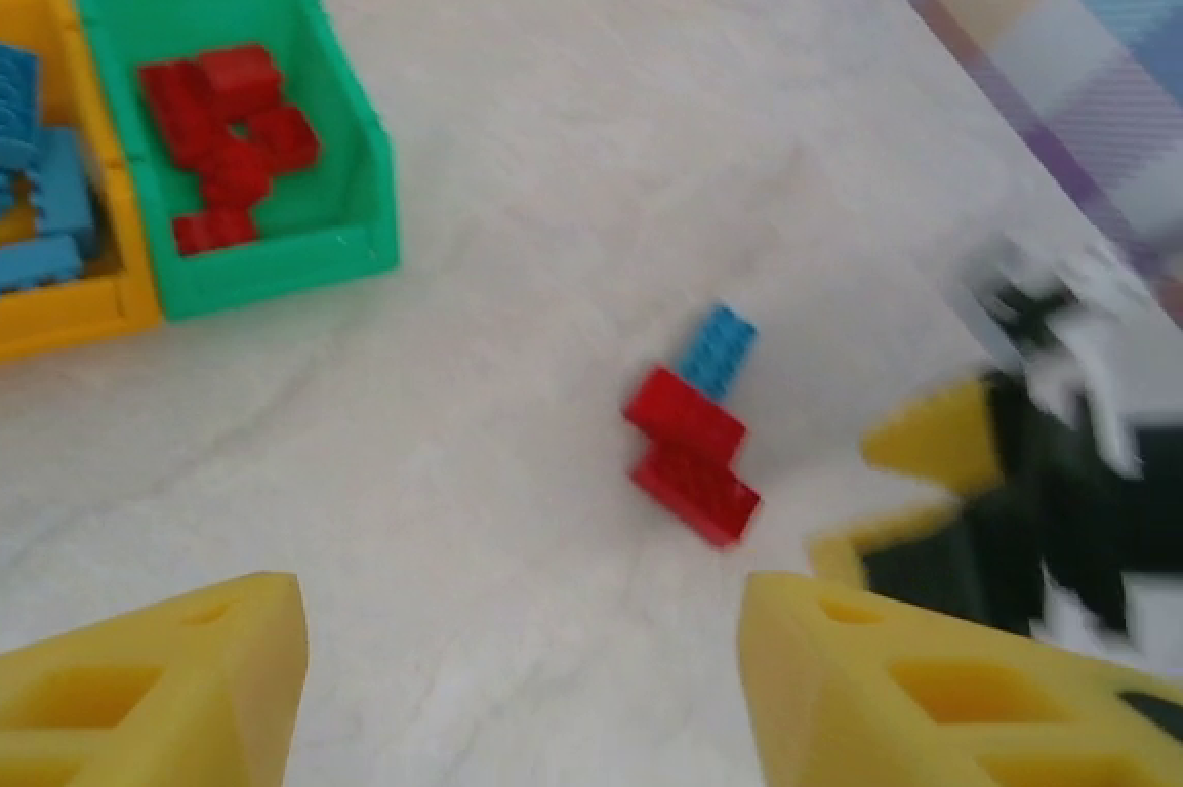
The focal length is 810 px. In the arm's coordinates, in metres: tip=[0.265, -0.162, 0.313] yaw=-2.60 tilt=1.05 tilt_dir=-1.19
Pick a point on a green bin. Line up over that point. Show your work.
Green bin: at (281, 257)
Where the gripper would land: (322, 768)
Offset right in the picture ≈ -0.049 m
Offset up in the picture ≈ 0.217 m
Picture right, in the arm's axes = (cos(yaw), sin(yaw)) = (cos(-2.60), sin(-2.60)) = (-0.857, -0.516)
Picture up, in the arm's axes = (-sin(yaw), cos(yaw)) = (0.516, -0.857)
Move = offset right * picture right + offset up * picture up = -0.049 * (-0.857, -0.516) + 0.217 * (0.516, -0.857) = (0.154, -0.161) m
New position = tip + move = (0.265, -0.162) + (0.154, -0.161) = (0.419, -0.323) m
Distance to move = sqrt(0.154^2 + (-0.161)^2) = 0.223 m
Lined up before moving (within 0.02 m)? 0.223 >= 0.02, so no
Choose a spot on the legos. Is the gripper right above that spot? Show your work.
Legos: at (691, 431)
Where the gripper would land: (322, 768)
Offset right in the picture ≈ 0.176 m
Offset up in the picture ≈ 0.161 m
Picture right, in the arm's axes = (cos(yaw), sin(yaw)) = (cos(-2.60), sin(-2.60)) = (-0.857, -0.516)
Picture up, in the arm's axes = (-sin(yaw), cos(yaw)) = (0.516, -0.857)
Move = offset right * picture right + offset up * picture up = 0.176 * (-0.857, -0.516) + 0.161 * (0.516, -0.857) = (-0.068, -0.229) m
New position = tip + move = (0.265, -0.162) + (-0.068, -0.229) = (0.197, -0.391) m
Distance to move = sqrt((-0.068)^2 + (-0.229)^2) = 0.239 m
Lined up (within 0.02 m)? 0.239 >= 0.02, so no
